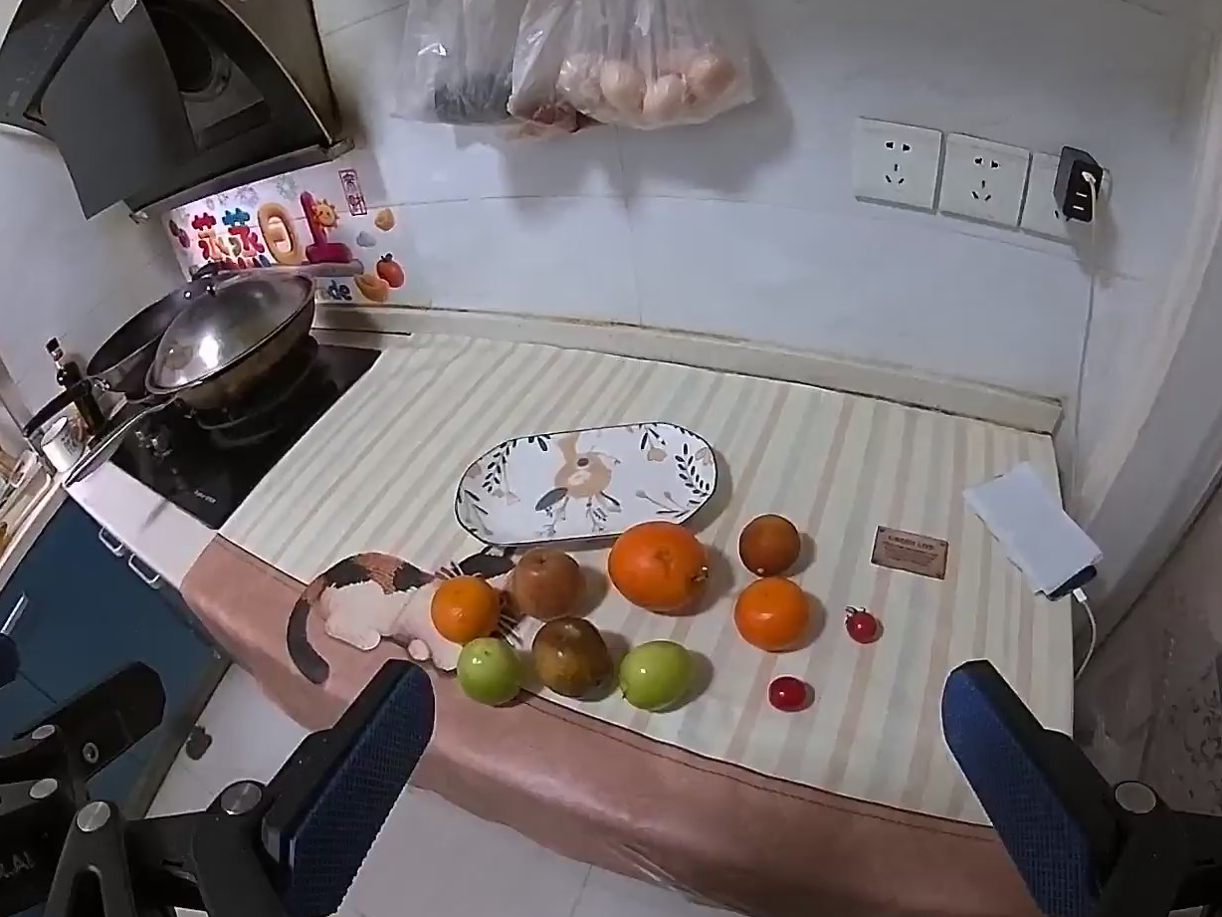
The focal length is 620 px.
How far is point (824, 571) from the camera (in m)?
0.571
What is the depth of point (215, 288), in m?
0.705
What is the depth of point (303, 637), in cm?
54.2
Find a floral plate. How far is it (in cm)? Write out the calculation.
Position in the image: (589, 484)
Opposite edges: (456, 500), (717, 469)
Size in pixels = sqrt((717 - 456)**2 + (500 - 469)**2) = 263 px
Actual size ~ 28.3 cm
Depth = focal length * actual size / size in pixels = 620 * 28.3 / 263 = 66.7 cm
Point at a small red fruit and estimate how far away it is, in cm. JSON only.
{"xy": [860, 623], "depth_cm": 51.1}
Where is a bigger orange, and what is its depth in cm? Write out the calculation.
Position in the image: (655, 561)
Opposite edges: (611, 550), (704, 580)
Size in pixels = sqrt((704 - 611)**2 + (580 - 550)**2) = 98 px
Actual size ~ 8.5 cm
Depth = focal length * actual size / size in pixels = 620 * 8.5 / 98 = 53.8 cm
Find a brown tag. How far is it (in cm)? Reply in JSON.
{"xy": [910, 552], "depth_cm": 57.7}
